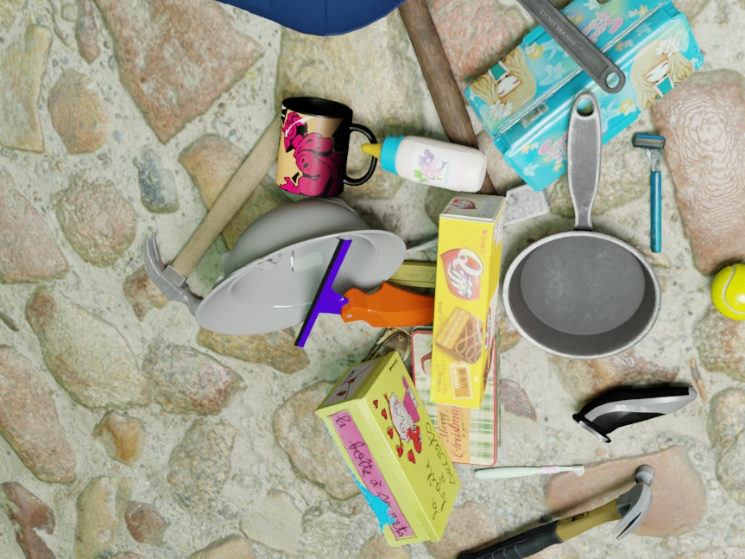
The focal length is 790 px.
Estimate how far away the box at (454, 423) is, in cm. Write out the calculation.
Edges: (495, 334), (495, 462)
Real size ≈ 17.2 cm
Size in pixels = 462 - 334 = 128 px
Depth = focal length × real size / size in pixels = 790 × 17.2 / 128 = 106.2 cm
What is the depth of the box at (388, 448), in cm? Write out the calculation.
Edges: (349, 368), (436, 541)
Real size ≈ 24.8 cm
Size in pixels = √((436 - 349)² + (541 - 368)²) = 194 px
Depth = focal length × real size / size in pixels = 790 × 24.8 / 194 = 101.0 cm
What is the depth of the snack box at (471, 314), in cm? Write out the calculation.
Edges: (473, 193), (459, 407)
Real size ≈ 24.8 cm
Size in pixels = √((473 - 459)² + (407 - 193)²) = 214 px
Depth = focal length × real size / size in pixels = 790 × 24.8 / 214 = 91.6 cm
